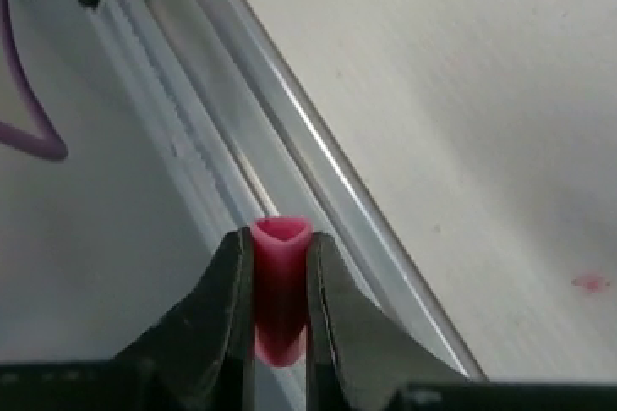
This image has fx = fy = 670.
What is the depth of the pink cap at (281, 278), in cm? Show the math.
Physical size ≈ 2.9 cm
Endpoints: (281, 217), (281, 366)
Size in pixels = 366 - 217 = 149 px
Depth = focal length * physical size / size in pixels = 670 * 2.9 / 149 = 13.0 cm
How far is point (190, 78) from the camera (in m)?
0.280
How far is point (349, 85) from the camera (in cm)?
21.9
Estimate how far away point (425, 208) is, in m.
0.204
